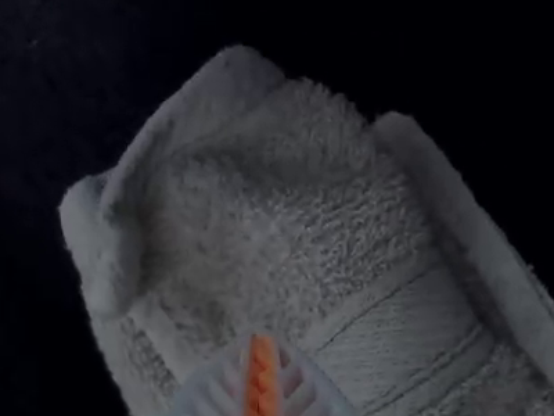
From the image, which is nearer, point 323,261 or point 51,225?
point 323,261

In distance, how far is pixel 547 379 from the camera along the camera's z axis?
16.8 centimetres

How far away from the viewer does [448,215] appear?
0.627 ft

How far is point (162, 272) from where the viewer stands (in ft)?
0.567

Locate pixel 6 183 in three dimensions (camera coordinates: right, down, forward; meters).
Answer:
(-0.102, -0.010, 0.275)

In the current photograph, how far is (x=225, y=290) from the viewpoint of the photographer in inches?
6.52

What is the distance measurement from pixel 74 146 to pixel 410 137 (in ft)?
0.426

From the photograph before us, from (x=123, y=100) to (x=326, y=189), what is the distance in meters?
0.134

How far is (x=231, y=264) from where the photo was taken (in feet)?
0.536

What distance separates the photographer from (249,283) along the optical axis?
16.2cm

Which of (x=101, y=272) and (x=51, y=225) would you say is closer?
(x=101, y=272)

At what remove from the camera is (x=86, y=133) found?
27.0 centimetres

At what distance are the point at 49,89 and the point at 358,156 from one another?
0.167 metres

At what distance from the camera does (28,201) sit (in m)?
0.268

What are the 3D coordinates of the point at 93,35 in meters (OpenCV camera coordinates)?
(-0.072, -0.069, 0.290)

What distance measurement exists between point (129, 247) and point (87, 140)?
0.107 m

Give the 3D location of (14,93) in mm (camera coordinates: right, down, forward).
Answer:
(-106, -47, 293)

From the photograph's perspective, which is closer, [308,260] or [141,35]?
[308,260]

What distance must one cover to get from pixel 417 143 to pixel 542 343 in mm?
62

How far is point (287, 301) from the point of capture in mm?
158
